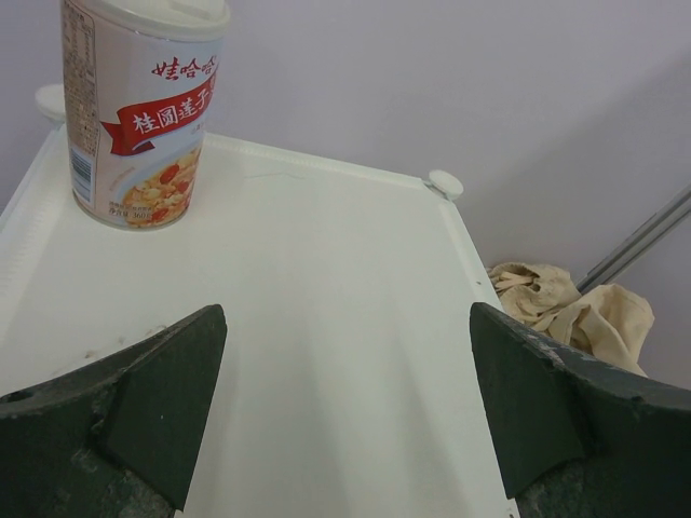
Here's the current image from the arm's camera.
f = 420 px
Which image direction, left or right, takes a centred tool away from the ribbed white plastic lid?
right
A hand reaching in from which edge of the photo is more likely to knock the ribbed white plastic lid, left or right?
left
